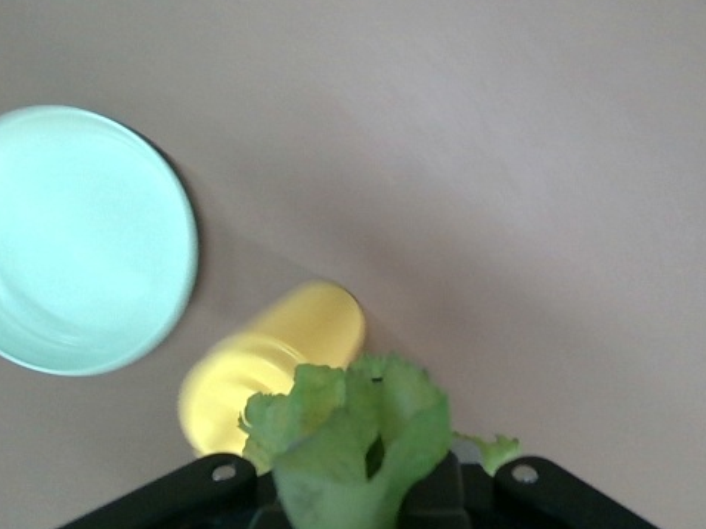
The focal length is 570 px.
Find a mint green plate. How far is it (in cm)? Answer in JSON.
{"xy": [79, 246], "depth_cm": 43.4}
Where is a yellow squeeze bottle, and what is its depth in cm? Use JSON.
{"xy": [315, 324], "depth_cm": 35.0}
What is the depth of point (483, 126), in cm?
42.7
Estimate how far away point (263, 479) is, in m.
0.117
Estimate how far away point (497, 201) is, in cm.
43.0
